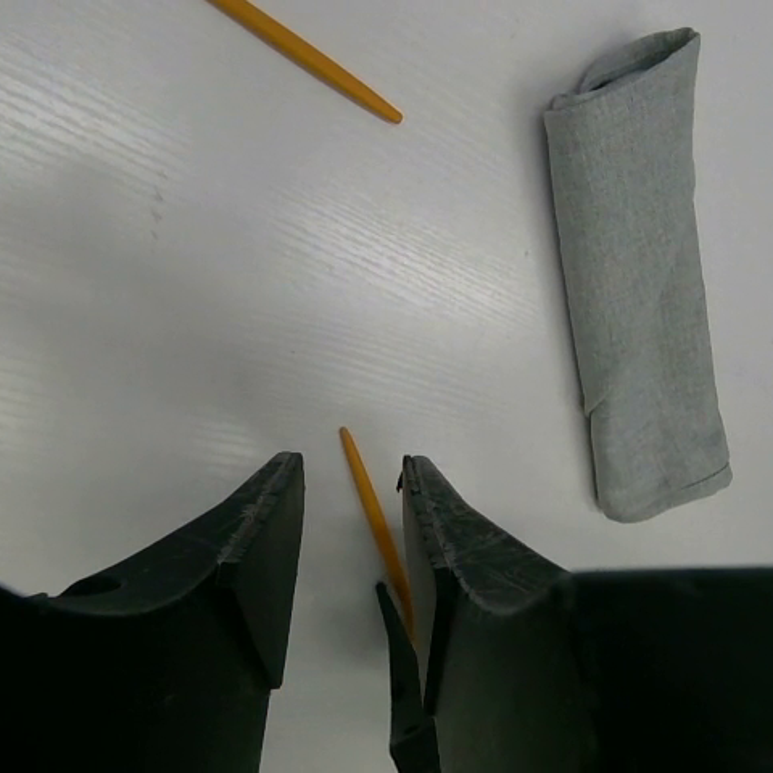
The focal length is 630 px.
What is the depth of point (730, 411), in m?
0.430
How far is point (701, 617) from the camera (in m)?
0.033
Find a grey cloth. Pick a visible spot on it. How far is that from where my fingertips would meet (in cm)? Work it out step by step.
Where the fingertips would meet: pixel (351, 464), depth ≈ 14.9 cm
Grey cloth: pixel (620, 145), depth ≈ 28.8 cm
Ahead = object depth - fingertip depth = 28.8 - 14.9 = 13.9 cm
Right of the fingertips ≈ 11.8 cm
Down from the fingertips ≈ -13.1 cm
Distance = sqrt(ahead^2 + right^2 + down^2) = sqrt(13.9^2 + 11.8^2 + (-13.1)^2) = 22.5 cm
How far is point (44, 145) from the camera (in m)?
0.226
